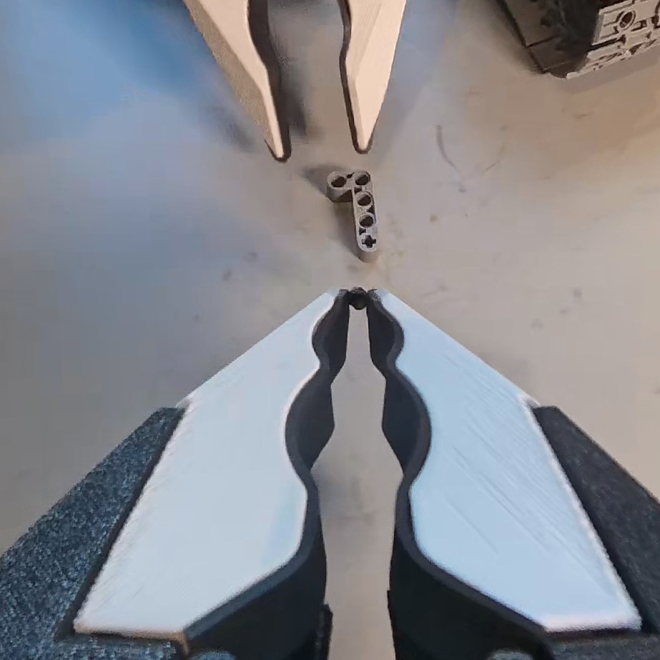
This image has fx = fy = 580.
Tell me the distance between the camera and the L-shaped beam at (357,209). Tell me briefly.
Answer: Somewhere near 0.193 meters.
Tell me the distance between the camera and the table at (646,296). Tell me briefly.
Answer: Somewhere near 0.185 meters.
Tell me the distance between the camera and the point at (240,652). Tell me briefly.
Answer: Somewhere near 0.067 meters.
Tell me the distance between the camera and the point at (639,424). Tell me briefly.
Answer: Somewhere near 0.171 meters.
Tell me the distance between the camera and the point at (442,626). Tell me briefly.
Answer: Somewhere near 0.070 meters.
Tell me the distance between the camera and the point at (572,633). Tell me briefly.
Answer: Somewhere near 0.060 meters.
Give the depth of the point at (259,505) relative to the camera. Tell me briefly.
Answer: Looks like 0.077 meters.
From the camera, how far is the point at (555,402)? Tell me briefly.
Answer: 0.174 meters or so.
